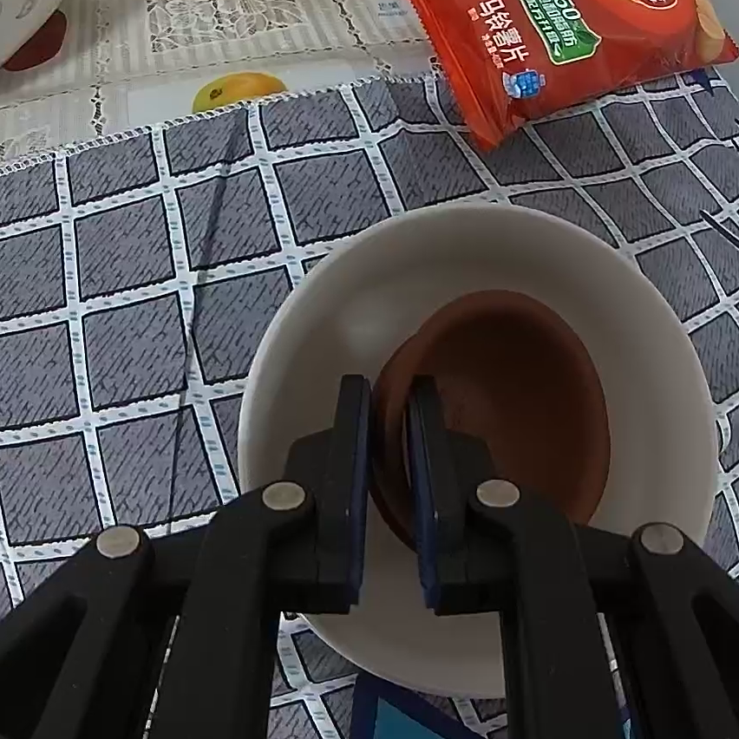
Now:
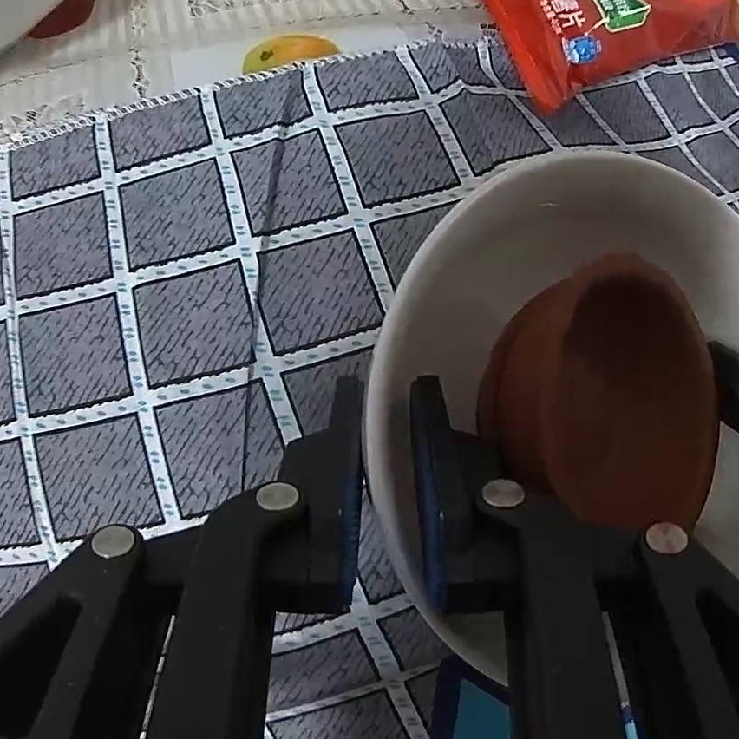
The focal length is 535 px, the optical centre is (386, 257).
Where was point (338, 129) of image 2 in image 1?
[277, 168]
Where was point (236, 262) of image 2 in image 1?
[174, 295]
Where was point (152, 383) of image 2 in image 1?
[95, 406]
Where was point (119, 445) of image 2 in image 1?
[66, 461]
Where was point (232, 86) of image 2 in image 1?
[181, 124]
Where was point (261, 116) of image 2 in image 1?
[205, 154]
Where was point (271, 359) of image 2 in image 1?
[201, 387]
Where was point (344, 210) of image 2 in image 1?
[278, 247]
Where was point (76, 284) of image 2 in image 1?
[34, 312]
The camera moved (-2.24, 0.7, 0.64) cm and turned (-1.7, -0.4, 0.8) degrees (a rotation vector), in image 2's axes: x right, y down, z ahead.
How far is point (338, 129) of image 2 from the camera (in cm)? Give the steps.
Match in image 1: (277, 168)
Lens distortion: small
Corrected for the turn = (277, 168) rotated by (1.7, 0.4, -0.8) degrees = (279, 153)
Shift in x = 279 - 338 = -59 px
Pixels from centre = 279 - 386 = -107 px
Depth = (focal length * move right - pixels from centre * move ahead) / shift = (535 * (-2.24) - (-107) * 0.64) / (-59) = (-1198.4 - (-68.48)) / (-59) = -1129.92 / (-59) = 19.2 cm
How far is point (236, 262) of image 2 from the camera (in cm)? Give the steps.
Match in image 1: (174, 295)
Lens distortion: too large to triangulate
Estimated depth ~ 16.3 cm
